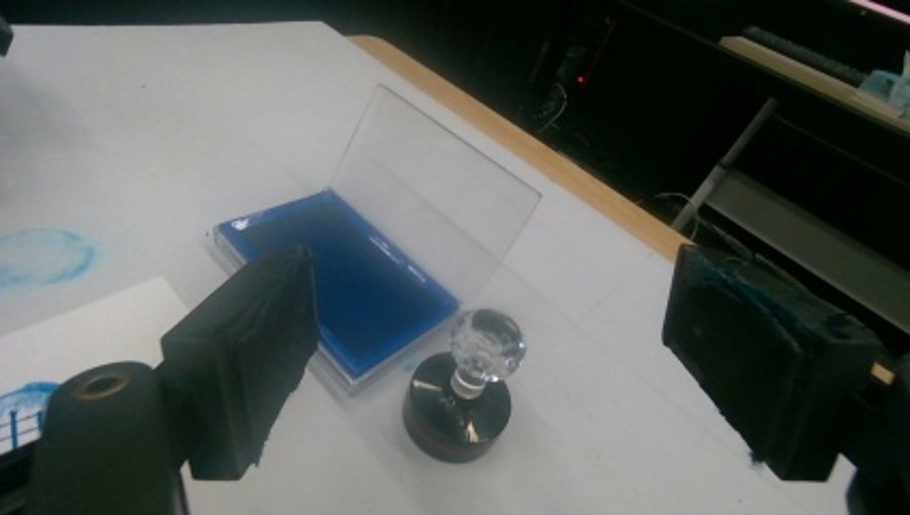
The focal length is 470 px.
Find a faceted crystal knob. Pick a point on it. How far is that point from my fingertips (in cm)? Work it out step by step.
Where the fingertips would meet: at (491, 284), depth ≈ 11.2 cm
Faceted crystal knob: at (488, 340), depth ≈ 19.9 cm
Ahead = object depth − fingertip depth = 19.9 − 11.2 = 8.7 cm
Right of the fingertips ≈ 0.6 cm
Down from the fingertips ≈ 2.9 cm
Total distance = √(ahead² + right² + down²) = √(8.7² + 0.6² + 2.9²) = 9.2 cm
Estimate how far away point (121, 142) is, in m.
0.336
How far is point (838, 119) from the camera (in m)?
0.893
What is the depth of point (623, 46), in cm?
182.5
